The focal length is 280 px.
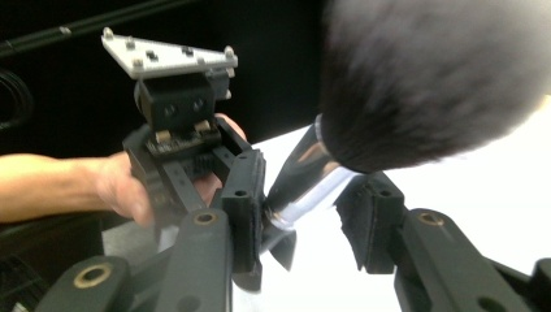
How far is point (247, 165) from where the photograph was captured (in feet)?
0.337

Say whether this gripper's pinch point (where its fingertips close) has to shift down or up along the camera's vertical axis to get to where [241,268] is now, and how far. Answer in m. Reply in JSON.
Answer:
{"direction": "down", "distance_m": 0.027}

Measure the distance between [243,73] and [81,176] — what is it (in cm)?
89.7

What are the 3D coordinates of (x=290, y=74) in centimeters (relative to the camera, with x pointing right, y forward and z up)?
(6.2, 113.4, 32.3)

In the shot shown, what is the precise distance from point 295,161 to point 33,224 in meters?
0.365

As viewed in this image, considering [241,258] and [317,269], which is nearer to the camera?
[241,258]

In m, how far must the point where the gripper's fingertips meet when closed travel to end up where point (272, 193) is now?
0.018

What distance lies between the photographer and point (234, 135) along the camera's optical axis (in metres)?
0.201

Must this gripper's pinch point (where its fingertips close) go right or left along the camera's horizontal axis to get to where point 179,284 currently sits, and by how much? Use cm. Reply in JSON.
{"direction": "left", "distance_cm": 2.6}

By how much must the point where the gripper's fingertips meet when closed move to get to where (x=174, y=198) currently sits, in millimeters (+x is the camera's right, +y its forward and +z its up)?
(-64, 44, -17)

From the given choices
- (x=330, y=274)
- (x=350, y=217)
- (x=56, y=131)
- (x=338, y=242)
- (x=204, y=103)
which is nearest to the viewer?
(x=350, y=217)

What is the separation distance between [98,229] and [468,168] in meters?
0.442

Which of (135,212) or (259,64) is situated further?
(259,64)

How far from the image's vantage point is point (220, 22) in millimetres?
1019

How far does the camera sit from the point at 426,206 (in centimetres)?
26.8

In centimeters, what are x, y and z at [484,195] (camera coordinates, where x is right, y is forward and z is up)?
(19.3, 25.9, -3.7)

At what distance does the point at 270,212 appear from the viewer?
125mm

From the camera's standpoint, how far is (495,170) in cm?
28.3

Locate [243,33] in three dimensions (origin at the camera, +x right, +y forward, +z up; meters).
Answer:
(-0.117, 1.049, 0.454)

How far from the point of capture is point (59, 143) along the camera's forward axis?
105.6cm

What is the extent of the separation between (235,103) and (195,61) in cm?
99.2

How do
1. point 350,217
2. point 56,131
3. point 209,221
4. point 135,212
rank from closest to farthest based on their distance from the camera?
point 209,221 → point 350,217 → point 135,212 → point 56,131

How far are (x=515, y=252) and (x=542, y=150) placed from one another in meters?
0.156

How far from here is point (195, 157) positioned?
18.9 cm

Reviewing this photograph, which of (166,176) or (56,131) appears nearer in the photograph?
(166,176)

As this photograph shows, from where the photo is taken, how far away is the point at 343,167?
2.90 inches

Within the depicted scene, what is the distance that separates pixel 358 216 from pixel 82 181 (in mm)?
286
